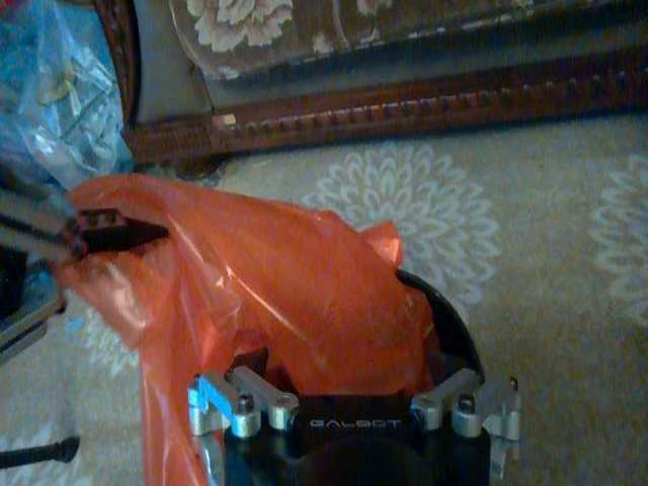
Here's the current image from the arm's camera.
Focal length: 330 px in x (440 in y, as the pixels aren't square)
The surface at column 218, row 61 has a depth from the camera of 614 mm.
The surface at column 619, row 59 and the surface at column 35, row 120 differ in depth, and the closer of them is the surface at column 619, row 59.
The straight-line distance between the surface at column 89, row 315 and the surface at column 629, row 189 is 1165 mm.
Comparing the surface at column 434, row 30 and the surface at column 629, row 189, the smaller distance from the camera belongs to the surface at column 434, row 30.
